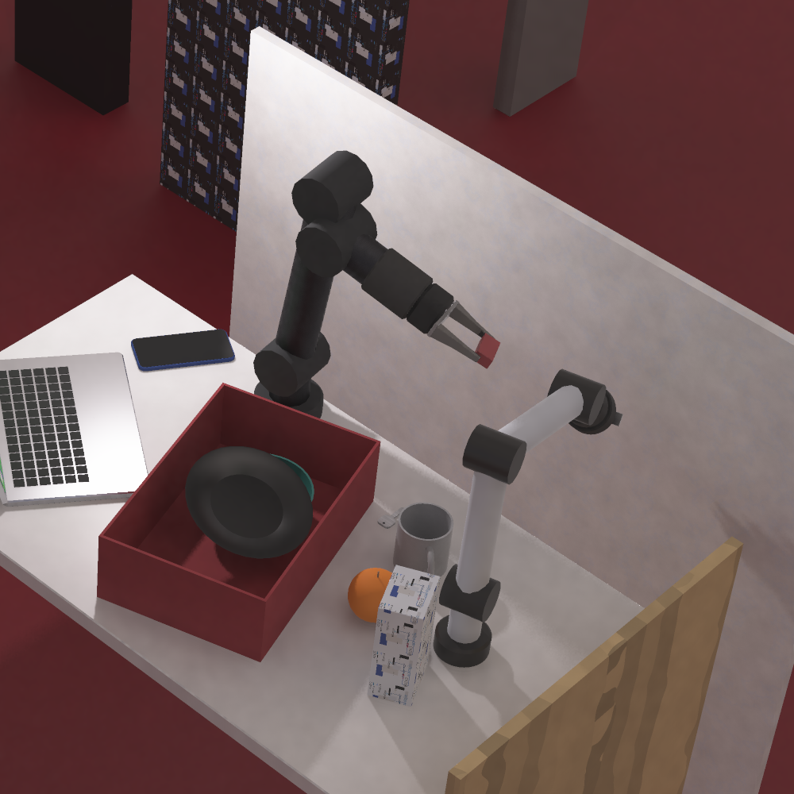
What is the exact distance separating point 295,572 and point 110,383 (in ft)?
1.83

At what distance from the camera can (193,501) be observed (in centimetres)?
387.0

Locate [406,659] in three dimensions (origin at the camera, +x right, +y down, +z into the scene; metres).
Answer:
(0.012, 0.357, 3.700)

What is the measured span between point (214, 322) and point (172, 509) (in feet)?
5.52

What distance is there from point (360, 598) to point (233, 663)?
0.20 m

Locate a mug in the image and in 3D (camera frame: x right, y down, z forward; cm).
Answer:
(423, 538), at (3.9, 20.8, 399.4)

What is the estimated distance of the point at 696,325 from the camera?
3992mm

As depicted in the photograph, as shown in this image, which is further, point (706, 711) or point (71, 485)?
point (706, 711)

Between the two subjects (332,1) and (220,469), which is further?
(332,1)

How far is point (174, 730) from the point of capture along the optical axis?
4794 millimetres

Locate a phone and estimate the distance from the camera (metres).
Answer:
[183, 350], 4.274 metres

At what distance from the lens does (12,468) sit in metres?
4.02

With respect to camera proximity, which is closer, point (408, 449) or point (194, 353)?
point (194, 353)

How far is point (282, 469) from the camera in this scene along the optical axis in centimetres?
395.9

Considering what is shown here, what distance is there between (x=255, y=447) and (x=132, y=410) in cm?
20.5

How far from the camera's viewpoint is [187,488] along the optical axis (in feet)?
12.72

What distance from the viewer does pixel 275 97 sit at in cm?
439.2

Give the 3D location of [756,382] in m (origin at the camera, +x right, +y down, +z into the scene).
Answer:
(0.524, -0.021, 3.963)

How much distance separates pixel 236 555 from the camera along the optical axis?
3.94m
